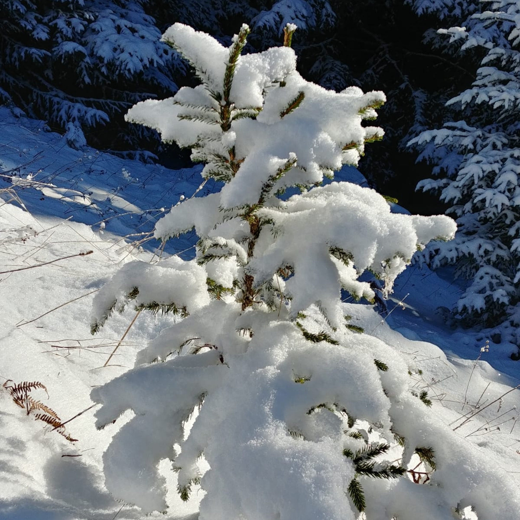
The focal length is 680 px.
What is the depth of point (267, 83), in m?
0.953
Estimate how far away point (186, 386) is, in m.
0.986
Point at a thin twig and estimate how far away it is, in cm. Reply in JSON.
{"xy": [56, 307], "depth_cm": 143.5}
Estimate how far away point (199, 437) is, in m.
0.934
